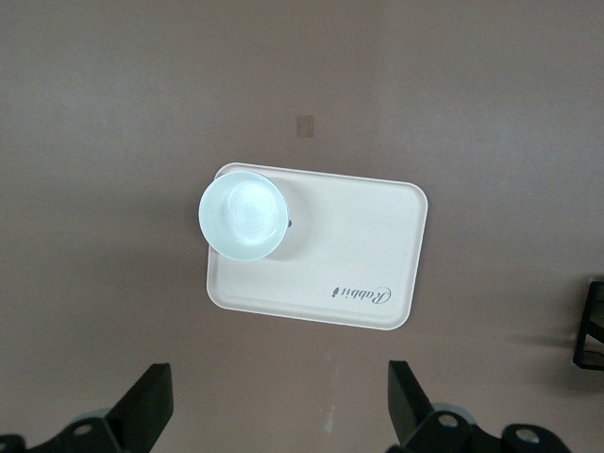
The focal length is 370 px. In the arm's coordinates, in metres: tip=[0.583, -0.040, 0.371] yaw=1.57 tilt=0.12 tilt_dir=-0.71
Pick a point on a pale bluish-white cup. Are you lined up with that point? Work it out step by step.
Pale bluish-white cup: at (243, 219)
Where the gripper would land: (318, 226)
Gap right in the image ≈ -0.106 m
Gap up in the image ≈ 0.014 m
Image right, in the arm's axes = (cos(yaw), sin(yaw)) = (cos(1.57), sin(1.57)) = (0.001, 1.000)
Image up, in the arm's axes = (-sin(yaw), cos(yaw)) = (-1.000, 0.001)
Move = gap right × image right + gap up × image up = -0.106 × (0.001, 1.000) + 0.014 × (-1.000, 0.001) = (-0.014, -0.106) m
Target = tip + move = (0.583, -0.040) + (-0.014, -0.106) = (0.569, -0.146) m
Distance to move = √((-0.014)² + (-0.106)²) = 0.107 m
Lined up (within 0.02 m)? 0.107 ≥ 0.02, so no
